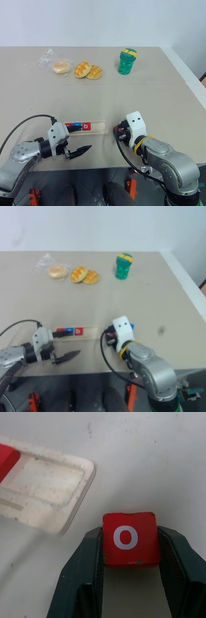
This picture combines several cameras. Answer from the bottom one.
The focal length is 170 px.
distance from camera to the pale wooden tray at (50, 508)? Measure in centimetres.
around 11.1 cm
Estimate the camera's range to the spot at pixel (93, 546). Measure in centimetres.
around 7.4 cm
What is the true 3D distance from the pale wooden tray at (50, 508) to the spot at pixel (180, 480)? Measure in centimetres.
around 8.9 cm
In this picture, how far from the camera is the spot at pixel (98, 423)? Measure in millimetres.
around 147 mm
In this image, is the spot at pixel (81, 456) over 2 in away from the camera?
yes
